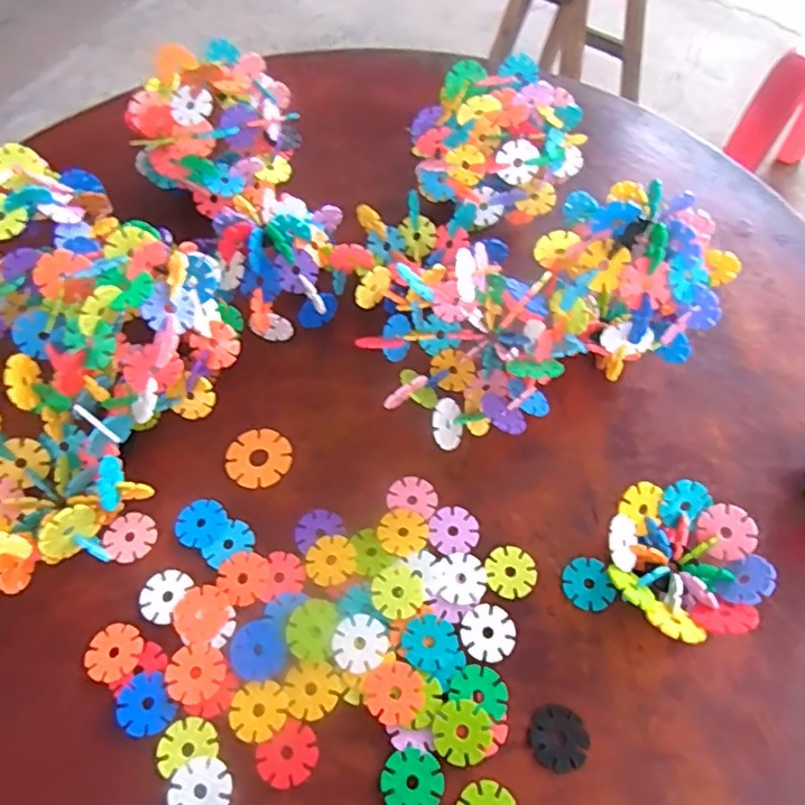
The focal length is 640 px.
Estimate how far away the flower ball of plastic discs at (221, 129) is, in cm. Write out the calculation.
Edge pixels: (213, 41), (213, 216)
Real size ≈ 14.5 cm
Size in the image = 216 - 41 = 175 px
Depth = focal length × real size / size in the image = 640 × 14.5 / 175 = 53.0 cm
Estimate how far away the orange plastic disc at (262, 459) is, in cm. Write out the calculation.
Edge pixels: (224, 459), (292, 459)
Real size ≈ 4.7 cm
Size in the image = 292 - 224 = 68 px
Depth = focal length × real size / size in the image = 640 × 4.7 / 68 = 44.2 cm
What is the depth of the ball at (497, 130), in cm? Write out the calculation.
Edge pixels: (411, 140), (586, 140)
Real size ≈ 13.9 cm
Size in the image = 586 - 411 = 175 px
Depth = focal length × real size / size in the image = 640 × 13.9 / 175 = 50.8 cm
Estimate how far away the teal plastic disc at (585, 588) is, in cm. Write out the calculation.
Edge pixels: (561, 589), (615, 589)
Real size ≈ 3.3 cm
Size in the image = 615 - 561 = 54 px
Depth = focal length × real size / size in the image = 640 × 3.3 / 54 = 39.1 cm
